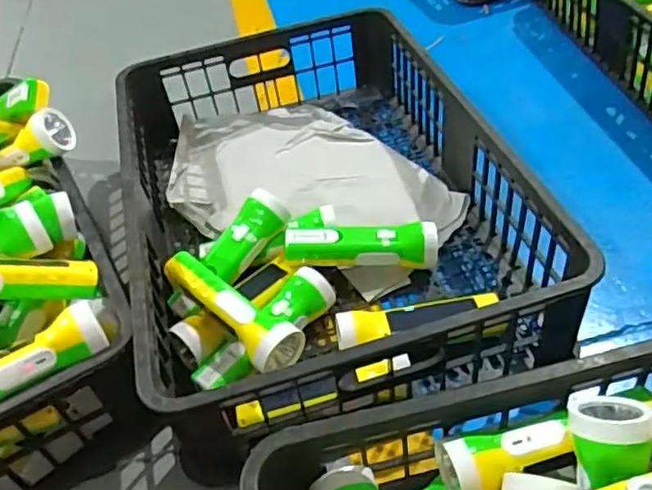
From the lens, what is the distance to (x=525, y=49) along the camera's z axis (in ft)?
3.49

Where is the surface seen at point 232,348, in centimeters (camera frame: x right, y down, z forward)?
(-9.1, 10.1, 61.0)

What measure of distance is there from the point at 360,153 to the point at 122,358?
0.45 metres

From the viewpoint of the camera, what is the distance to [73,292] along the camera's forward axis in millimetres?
566

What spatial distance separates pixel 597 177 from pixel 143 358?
23.91 inches

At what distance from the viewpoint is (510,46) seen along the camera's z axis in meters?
1.09

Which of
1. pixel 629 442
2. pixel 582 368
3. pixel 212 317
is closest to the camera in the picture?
pixel 629 442

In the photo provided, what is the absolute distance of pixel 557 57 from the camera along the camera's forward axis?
1019mm

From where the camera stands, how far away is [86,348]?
0.51m

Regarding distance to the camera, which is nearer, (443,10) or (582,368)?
(582,368)

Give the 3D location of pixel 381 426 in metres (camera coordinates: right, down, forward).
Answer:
(0.040, 0.130, 0.449)

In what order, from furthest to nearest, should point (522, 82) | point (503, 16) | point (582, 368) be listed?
point (503, 16)
point (522, 82)
point (582, 368)

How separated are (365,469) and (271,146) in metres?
0.51

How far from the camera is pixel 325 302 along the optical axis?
658 millimetres

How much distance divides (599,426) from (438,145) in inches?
19.23

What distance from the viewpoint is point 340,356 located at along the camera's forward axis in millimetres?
488

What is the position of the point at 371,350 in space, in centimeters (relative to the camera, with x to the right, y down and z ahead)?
(3.6, 8.4, 49.6)

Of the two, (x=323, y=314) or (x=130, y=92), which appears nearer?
(x=323, y=314)

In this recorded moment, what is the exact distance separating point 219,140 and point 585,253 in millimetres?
557

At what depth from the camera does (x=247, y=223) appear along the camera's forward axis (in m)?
0.69

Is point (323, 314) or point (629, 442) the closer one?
point (629, 442)

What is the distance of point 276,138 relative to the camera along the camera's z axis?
88.4 centimetres

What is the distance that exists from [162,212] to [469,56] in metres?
0.61
